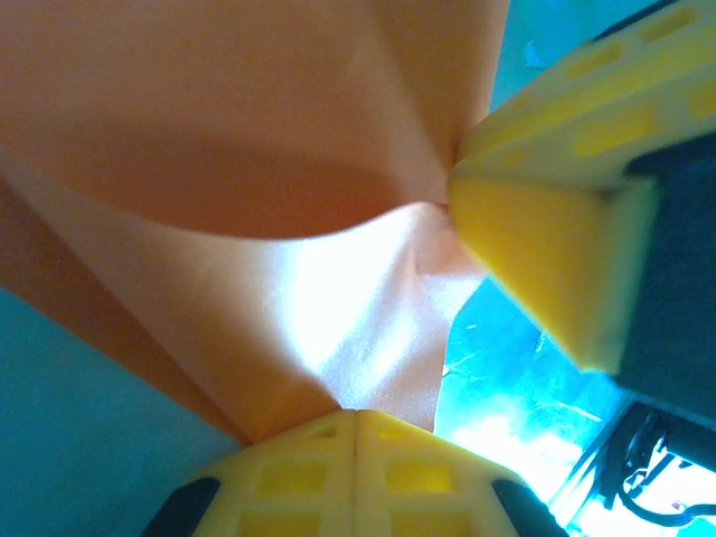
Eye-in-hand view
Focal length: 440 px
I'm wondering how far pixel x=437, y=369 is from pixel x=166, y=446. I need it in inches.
3 inches
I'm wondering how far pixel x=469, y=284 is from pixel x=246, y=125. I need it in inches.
3 inches
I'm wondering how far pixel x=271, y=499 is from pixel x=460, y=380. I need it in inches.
3 inches
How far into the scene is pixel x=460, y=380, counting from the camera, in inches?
5 inches
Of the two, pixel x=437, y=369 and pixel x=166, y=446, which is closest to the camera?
pixel x=166, y=446
